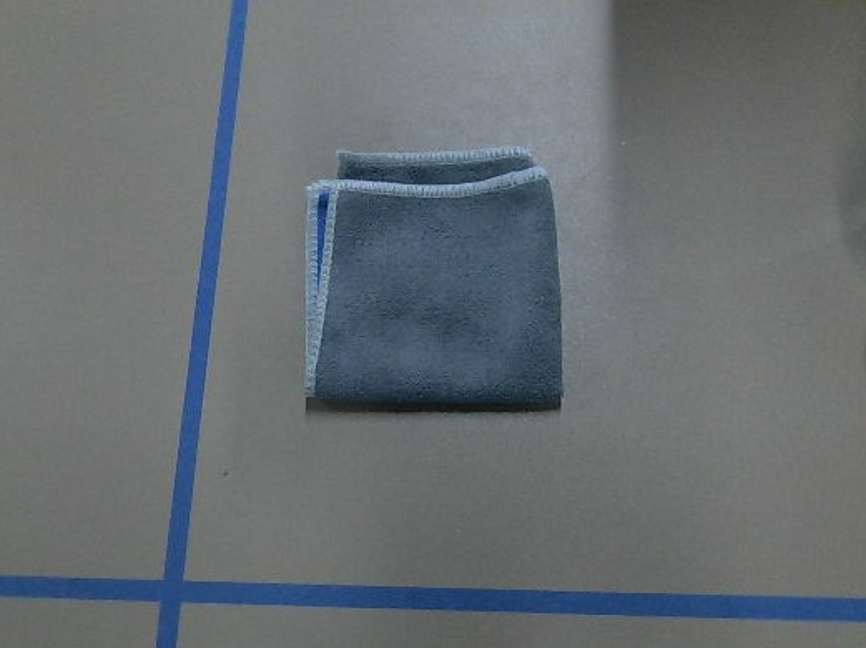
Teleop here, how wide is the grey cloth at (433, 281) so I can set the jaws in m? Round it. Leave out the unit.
0.13
